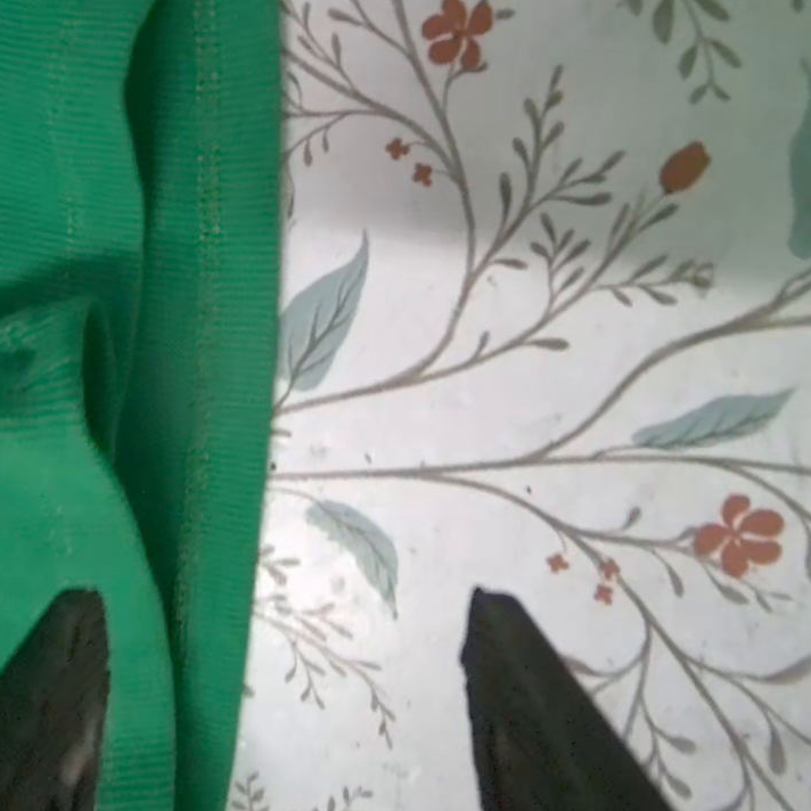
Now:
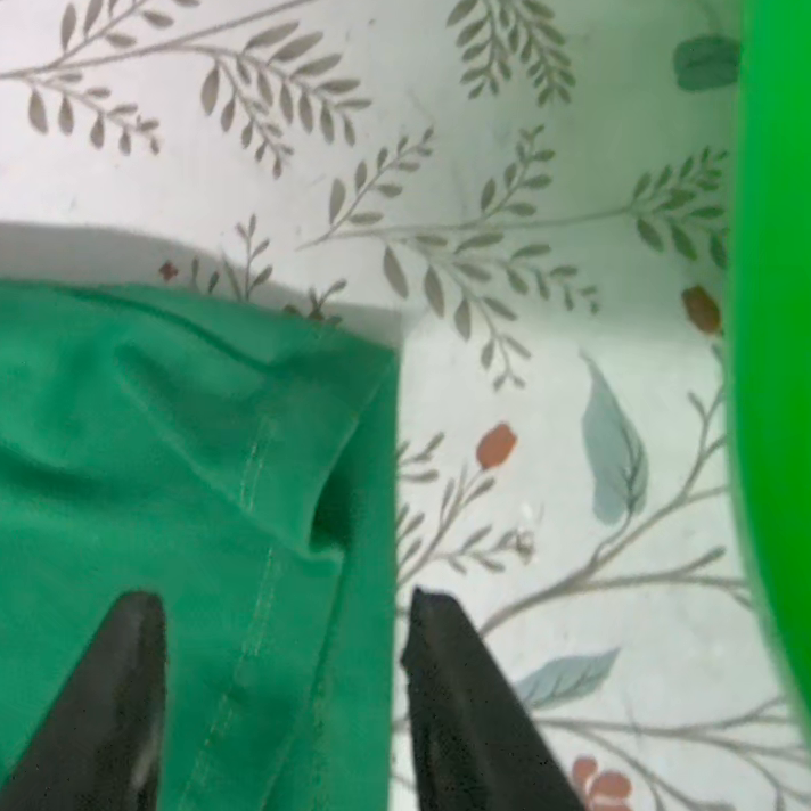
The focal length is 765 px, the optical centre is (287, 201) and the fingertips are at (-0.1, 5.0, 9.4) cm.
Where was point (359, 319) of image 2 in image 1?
[533, 15]
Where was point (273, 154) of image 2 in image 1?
out of view
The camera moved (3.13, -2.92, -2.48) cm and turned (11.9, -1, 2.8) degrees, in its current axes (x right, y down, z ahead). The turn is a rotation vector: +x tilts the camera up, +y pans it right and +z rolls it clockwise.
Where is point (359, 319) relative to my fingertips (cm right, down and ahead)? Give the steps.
In image 1: (533, 15)
Lens distortion: small
Without the rotation = (533, 15) rotated by (-11.9, 1, -2.8) degrees = (535, 165)
Parallax in x = 535 - 359 = 176 px
Pixels from centre = 535 - 287 = 248 px
Depth = (focal length * move right - pixels from centre * move ahead) / parallax = (765 * 3.13 - 248 * (-2.48)) / 176 = (2394.45 - (-615.04)) / 176 = 3009.49 / 176 = 17.1 cm
Right of the camera = (x - centre x) * depth / focal length = (359 - 287) * 17.1 / 765 = 1.6 cm
Down from the camera = (y - centre y) * depth / focal length = (319 - 201) * 17.1 / 765 = 2.6 cm
From the fingertips = (right, down, depth) - fingertips = (1.6, 2.6, 17.1) - (-0.1, 5.0, 9.4) = (1.7, -2.4, 7.7) cm
Between the fingers? no
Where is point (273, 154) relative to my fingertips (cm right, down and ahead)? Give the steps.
In image 1: out of view, so can't triangulate
Depth ~ 17.3 cm
Right of the camera = (x - centre x) * depth / focal length = (273 - 287) * 17.3 / 765 = -0.3 cm
Down from the camera = (y - centre y) * depth / focal length = (154 - 201) * 17.3 / 765 = -1.1 cm
From the fingertips = (right, down, depth) - fingertips = (-0.3, -1.1, 17.3) - (-0.1, 5.0, 9.4) = (-0.2, -6.1, 7.9) cm
Between the fingers? no
